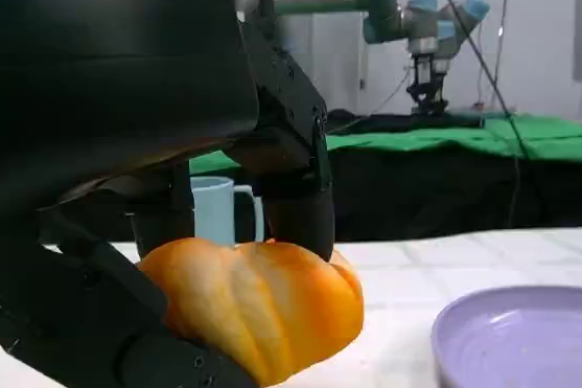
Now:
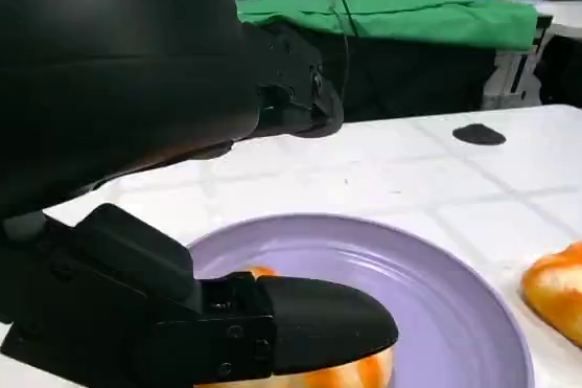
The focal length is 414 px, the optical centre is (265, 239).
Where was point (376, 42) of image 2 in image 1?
[549, 163]
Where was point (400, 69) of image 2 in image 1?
[575, 189]
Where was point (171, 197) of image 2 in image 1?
[394, 276]
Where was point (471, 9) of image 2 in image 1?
out of view
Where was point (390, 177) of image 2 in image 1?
out of view
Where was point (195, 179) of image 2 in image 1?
[410, 264]
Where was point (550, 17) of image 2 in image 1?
out of view
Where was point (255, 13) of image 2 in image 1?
[427, 139]
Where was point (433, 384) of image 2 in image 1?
out of view
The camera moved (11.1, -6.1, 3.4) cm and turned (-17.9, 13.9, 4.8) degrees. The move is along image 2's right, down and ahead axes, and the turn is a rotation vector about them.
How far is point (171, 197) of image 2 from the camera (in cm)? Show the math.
Same point in image 1: (394, 276)
Lens distortion: small
With the camera's turn undone = (394, 276) rotated by (17.9, -13.9, -4.8) degrees = (288, 139)
Parallax in x = 288 - 171 = 117 px
Pixels from centre = 288 - 265 = 23 px
Depth = (focal length × move right - pixels from centre × move ahead) / parallax = (414 × 11.1 - 23 × 3.4) / 117 = (4595.4 - 78.2) / 117 = 4517.2 / 117 = 38.6 cm
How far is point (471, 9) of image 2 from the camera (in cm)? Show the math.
Same point in image 1: out of view, so can't triangulate
Depth ≈ 73.0 cm
